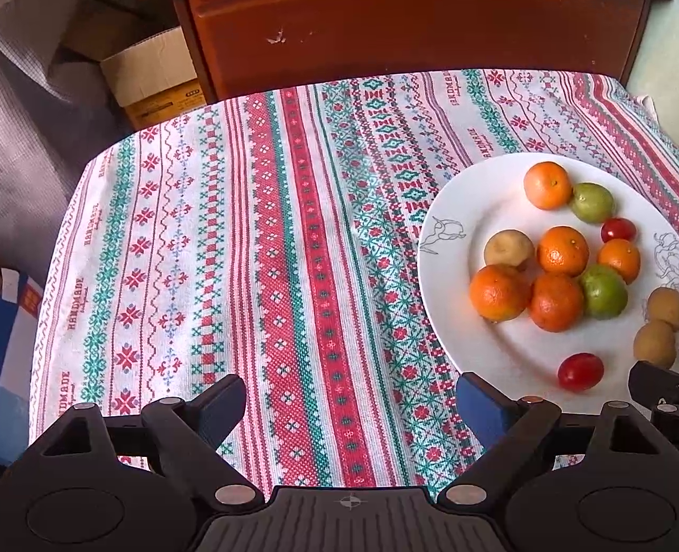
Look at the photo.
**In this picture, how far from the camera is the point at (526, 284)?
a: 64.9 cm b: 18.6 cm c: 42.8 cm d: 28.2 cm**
b

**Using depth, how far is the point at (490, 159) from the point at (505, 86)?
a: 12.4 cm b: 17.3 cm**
a

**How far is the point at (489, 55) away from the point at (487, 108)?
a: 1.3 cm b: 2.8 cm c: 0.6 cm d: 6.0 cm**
d

